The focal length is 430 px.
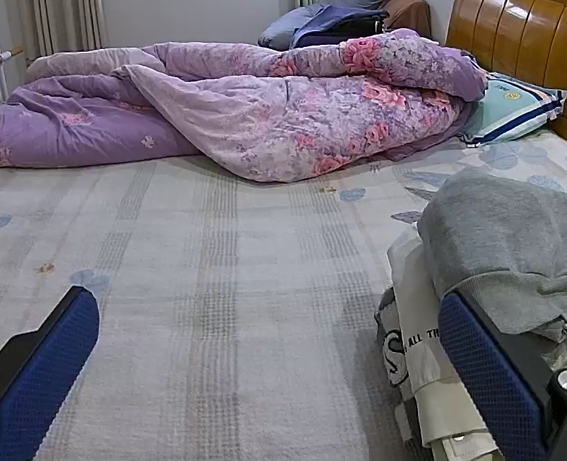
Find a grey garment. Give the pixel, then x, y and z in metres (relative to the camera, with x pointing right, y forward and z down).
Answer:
(506, 247), at (0.245, 0.422, 0.025)

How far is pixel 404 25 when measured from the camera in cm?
235.8

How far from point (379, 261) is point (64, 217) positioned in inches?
27.28

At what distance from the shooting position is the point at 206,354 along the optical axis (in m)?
0.599

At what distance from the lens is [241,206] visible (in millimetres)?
932

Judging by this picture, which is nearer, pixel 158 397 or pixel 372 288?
pixel 158 397

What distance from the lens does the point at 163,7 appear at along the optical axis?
3063 millimetres

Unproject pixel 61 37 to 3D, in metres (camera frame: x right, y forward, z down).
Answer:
(-1.884, 2.974, -1.587)

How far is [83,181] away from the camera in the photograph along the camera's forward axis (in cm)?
103.2

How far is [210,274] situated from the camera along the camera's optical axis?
2.456 ft

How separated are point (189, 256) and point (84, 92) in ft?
3.050

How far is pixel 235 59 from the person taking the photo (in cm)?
141.3

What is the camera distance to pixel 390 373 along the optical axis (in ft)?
1.702

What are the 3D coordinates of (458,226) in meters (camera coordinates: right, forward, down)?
(0.190, 0.437, -0.001)

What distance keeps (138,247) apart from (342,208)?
0.434 metres

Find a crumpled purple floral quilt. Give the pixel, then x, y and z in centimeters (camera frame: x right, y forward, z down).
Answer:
(237, 109), at (-12.0, 108.4, -31.8)

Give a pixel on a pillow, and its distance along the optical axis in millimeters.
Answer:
[506,109], 1172 millimeters

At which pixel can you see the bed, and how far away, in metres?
[196,275], 0.745 metres

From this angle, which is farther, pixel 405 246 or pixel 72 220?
pixel 72 220

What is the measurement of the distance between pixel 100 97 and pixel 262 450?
1253 mm
